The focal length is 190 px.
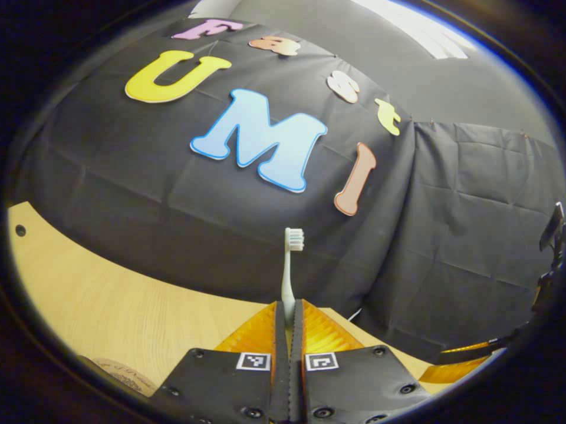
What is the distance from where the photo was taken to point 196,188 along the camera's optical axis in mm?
526

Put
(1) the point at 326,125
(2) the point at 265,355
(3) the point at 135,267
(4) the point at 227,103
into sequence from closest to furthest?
1. (2) the point at 265,355
2. (3) the point at 135,267
3. (4) the point at 227,103
4. (1) the point at 326,125

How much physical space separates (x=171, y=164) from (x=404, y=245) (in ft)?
3.374

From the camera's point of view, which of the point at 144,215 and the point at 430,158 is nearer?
the point at 144,215

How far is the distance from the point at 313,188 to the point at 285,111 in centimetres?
35.9

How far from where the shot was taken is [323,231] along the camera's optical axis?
0.710 m

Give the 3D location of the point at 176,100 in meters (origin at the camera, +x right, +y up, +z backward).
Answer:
(-0.350, 0.416, -0.438)

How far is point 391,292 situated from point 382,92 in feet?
4.489

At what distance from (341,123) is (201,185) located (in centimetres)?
65.2

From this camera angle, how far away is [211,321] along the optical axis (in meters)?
0.323

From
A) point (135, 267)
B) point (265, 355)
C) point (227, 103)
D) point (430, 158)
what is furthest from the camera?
point (430, 158)

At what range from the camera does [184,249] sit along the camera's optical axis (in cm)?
52.3

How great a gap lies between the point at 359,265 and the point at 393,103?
1206 millimetres

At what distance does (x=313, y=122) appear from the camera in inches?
26.24

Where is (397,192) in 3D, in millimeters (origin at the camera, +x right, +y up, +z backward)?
(590, 121, -848)

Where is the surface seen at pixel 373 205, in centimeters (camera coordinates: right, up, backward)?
(43.1, 3.9, -82.8)

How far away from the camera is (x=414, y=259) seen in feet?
2.315

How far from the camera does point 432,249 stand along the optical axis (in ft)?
2.178

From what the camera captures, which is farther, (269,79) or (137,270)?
(269,79)

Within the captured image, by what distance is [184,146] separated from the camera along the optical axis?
1.609 feet

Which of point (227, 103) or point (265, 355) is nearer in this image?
point (265, 355)

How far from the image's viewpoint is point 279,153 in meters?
0.622

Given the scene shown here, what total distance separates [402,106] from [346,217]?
3.949 feet
